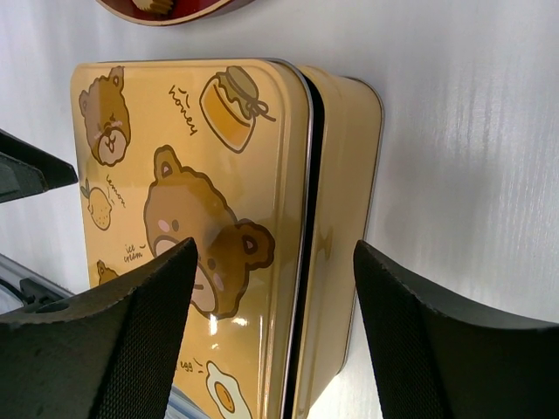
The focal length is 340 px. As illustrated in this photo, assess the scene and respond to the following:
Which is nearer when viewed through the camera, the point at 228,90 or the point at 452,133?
the point at 228,90

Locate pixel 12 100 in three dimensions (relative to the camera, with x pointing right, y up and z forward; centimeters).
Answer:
(-32.5, 13.1, 41.0)

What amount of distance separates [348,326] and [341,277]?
4.6 cm

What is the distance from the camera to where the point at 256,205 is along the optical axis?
130 mm

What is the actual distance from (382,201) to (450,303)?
9.5 cm

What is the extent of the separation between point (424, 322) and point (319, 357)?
0.329ft

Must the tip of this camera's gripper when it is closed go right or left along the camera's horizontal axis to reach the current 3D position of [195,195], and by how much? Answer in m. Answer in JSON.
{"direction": "left", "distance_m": 0.035}

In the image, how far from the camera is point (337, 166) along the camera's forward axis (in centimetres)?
13.4

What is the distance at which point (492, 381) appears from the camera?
5.7cm

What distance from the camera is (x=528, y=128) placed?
0.133 metres

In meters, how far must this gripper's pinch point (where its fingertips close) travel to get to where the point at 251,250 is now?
0.016

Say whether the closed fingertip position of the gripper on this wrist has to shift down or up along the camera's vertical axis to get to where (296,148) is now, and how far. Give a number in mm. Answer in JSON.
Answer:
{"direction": "up", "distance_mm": 39}

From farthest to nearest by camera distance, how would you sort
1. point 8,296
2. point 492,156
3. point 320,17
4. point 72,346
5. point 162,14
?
point 8,296
point 162,14
point 320,17
point 492,156
point 72,346

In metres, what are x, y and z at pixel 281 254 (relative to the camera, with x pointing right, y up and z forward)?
(0.000, -0.017, 0.129)

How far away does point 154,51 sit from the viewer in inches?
9.79

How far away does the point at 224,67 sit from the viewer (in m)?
0.126

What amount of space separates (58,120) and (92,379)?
0.365 meters

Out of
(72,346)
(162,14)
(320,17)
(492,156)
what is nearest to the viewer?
(72,346)

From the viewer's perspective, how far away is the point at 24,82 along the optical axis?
15.07 inches

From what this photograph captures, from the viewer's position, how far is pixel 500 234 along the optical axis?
145 millimetres

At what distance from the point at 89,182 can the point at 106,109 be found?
5.5cm

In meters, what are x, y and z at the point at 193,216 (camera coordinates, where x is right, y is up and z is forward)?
(-0.039, -0.003, 0.154)

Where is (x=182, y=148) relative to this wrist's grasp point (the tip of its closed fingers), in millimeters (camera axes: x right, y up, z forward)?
(-41, 45, 1)

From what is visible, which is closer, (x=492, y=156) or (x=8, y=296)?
(x=492, y=156)

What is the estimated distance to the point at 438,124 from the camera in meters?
0.151

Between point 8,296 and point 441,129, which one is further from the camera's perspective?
point 8,296

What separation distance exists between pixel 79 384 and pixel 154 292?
0.037 metres
